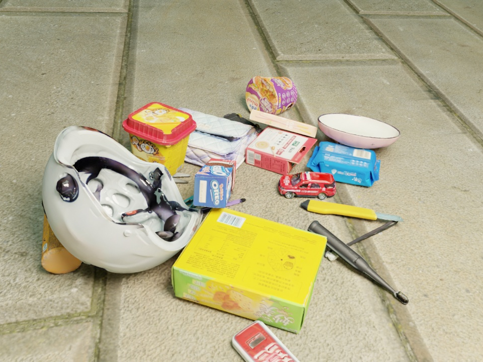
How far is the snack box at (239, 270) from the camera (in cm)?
74.6
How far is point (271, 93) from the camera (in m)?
1.133
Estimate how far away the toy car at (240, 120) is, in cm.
111.4
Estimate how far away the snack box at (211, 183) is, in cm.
85.3
